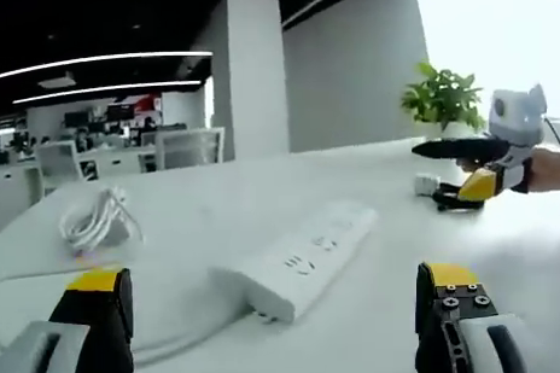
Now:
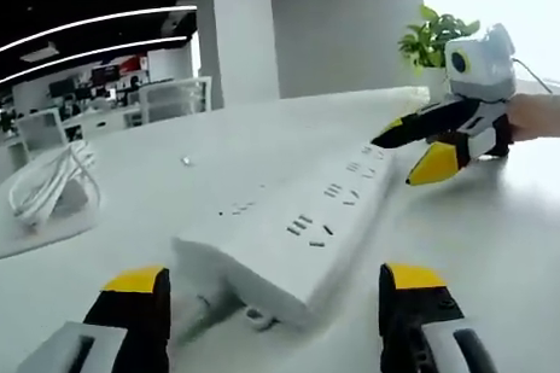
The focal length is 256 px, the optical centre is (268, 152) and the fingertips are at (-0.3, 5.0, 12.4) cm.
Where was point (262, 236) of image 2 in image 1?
[268, 265]
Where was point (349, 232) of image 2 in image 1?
[326, 267]
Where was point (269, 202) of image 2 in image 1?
[277, 243]
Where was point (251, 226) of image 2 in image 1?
[264, 259]
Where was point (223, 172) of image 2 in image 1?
[242, 221]
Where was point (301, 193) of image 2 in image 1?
[297, 240]
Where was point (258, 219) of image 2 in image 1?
[267, 254]
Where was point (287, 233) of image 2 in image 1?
[284, 265]
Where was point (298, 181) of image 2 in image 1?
[300, 230]
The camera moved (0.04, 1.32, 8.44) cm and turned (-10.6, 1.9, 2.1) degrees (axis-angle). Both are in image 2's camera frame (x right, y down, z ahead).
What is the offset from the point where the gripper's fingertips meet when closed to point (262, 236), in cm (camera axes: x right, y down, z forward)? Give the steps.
In image 1: (268, 265)
Lens distortion: too large to triangulate
Depth ≈ 12.6 cm
Right of the camera ≈ -0.3 cm
Down from the camera ≈ 4.3 cm
Offset = (right, down, depth) - fingertips = (-0.3, 4.3, 12.6) - (-0.3, 5.0, 12.4) = (0.0, -0.7, 0.2) cm
Between the fingers? yes
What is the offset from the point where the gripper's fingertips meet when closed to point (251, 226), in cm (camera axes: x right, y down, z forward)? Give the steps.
In image 1: (264, 259)
Lens distortion: too large to triangulate
Depth ≈ 13.3 cm
Right of the camera ≈ -0.9 cm
Down from the camera ≈ 4.0 cm
Offset = (right, down, depth) - fingertips = (-0.9, 4.0, 13.3) - (-0.3, 5.0, 12.4) = (-0.6, -1.0, 0.9) cm
Between the fingers? maybe
